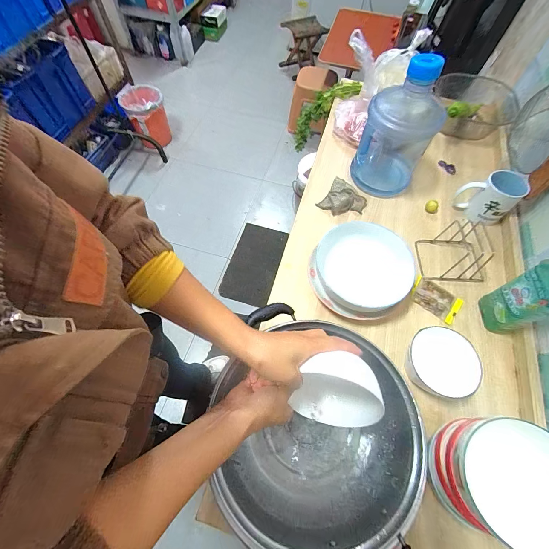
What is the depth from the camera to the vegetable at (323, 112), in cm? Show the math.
Opposite edges: (294, 147), (360, 82)
Actual span across the view ≈ 30.5 cm
Apparent span = √((360 − 294)² + (147 − 82)²) = 93 px
Focal length ≈ 270 px
Depth = focal length × actual span / apparent span = 270 × 30.5 / 93 = 88.5 cm
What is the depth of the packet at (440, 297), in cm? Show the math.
Opposite edges: (414, 287), (457, 314)
Actual span across the view ≈ 10.3 cm
Apparent span = √((457 − 414)² + (314 − 287)²) = 51 px
Depth = focal length × actual span / apparent span = 270 × 10.3 / 51 = 54.5 cm
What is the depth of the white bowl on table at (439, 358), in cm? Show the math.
Opposite edges: (405, 362), (481, 363)
Actual span across the view ≈ 12.9 cm
Apparent span = √((481 − 405)² + (363 − 362)²) = 76 px
Depth = focal length × actual span / apparent span = 270 × 12.9 / 76 = 45.8 cm
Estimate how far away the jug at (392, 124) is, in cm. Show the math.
Opposite edges: (440, 54), (361, 190)
Actual span across the view ≈ 34.3 cm
Apparent span = √((440 − 361)² + (190 − 54)²) = 157 px
Depth = focal length × actual span / apparent span = 270 × 34.3 / 157 = 59.0 cm
